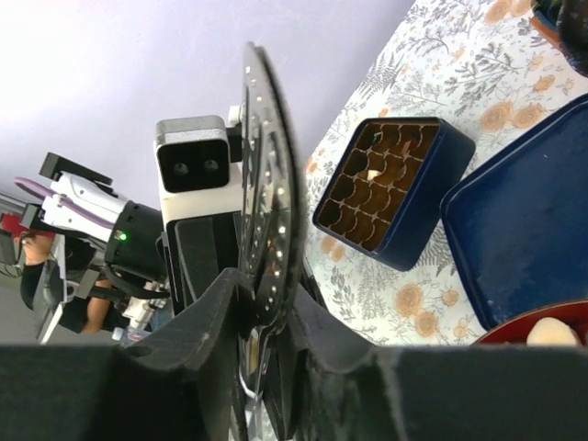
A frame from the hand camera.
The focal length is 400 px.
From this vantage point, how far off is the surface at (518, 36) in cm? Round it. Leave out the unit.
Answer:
51
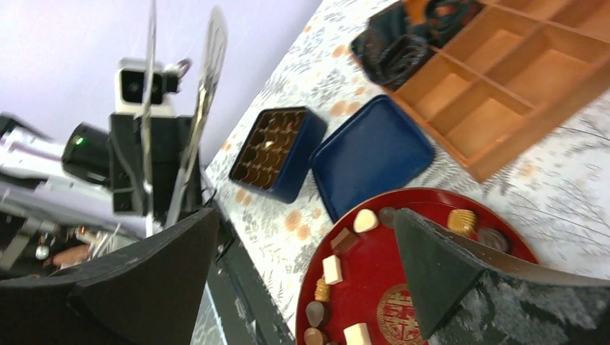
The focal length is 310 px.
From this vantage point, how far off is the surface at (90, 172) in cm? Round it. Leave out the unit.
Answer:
37
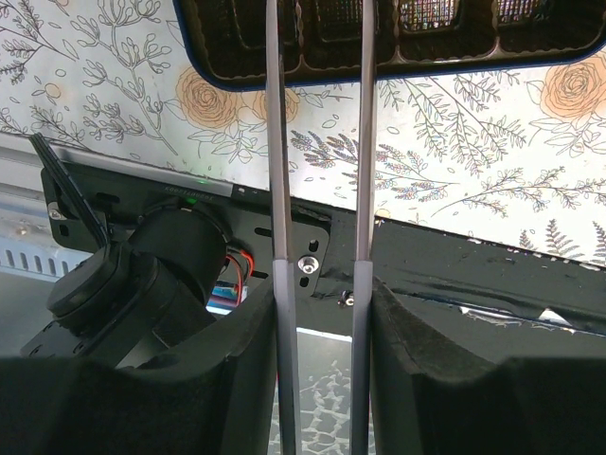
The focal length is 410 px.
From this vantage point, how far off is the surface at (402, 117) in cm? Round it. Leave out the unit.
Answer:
24
